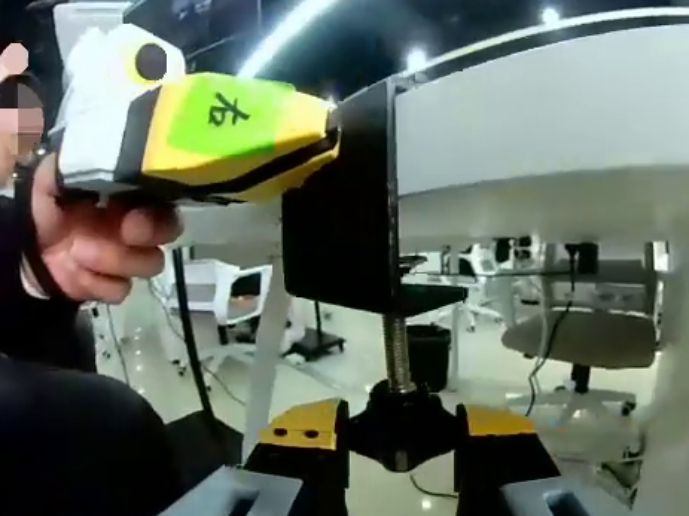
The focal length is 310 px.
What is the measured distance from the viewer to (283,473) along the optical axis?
0.205 feet

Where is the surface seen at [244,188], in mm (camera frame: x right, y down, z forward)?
(-28, -19, 82)

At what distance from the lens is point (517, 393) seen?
3.906 feet

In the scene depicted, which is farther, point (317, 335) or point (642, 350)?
point (317, 335)

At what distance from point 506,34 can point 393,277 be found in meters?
3.466

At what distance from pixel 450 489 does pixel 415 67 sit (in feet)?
12.439

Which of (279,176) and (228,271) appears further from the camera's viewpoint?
(228,271)

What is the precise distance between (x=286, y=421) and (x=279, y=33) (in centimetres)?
308.5

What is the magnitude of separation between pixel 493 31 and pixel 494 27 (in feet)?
0.231

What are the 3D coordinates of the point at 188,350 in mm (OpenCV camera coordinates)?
(-515, 291, 894)

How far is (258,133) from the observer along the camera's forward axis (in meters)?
0.065

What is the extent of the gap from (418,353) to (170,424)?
1.125 m

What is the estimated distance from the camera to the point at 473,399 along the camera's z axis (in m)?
1.225

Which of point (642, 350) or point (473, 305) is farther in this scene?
point (473, 305)

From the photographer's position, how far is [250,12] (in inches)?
24.57

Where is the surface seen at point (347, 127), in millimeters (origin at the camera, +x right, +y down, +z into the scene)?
(0, -32, 72)

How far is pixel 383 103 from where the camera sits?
0.064m

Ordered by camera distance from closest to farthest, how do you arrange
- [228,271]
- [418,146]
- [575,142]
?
[575,142] < [418,146] < [228,271]

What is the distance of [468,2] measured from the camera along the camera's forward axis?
6.552ft

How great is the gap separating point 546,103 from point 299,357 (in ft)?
6.643

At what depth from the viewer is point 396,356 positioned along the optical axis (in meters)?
0.093

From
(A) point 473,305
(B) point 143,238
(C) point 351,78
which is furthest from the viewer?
(C) point 351,78

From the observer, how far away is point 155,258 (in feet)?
0.418
